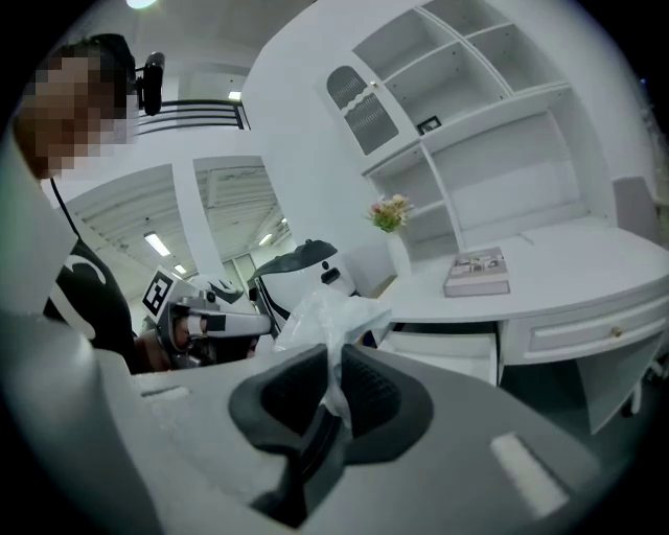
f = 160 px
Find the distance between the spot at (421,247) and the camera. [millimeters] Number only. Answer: 868
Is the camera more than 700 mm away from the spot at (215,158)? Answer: yes
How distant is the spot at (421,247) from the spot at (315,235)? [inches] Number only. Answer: 37.5
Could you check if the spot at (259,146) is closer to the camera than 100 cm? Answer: no
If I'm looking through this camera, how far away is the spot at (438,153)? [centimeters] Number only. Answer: 62.8
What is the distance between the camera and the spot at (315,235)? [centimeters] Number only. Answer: 147.9
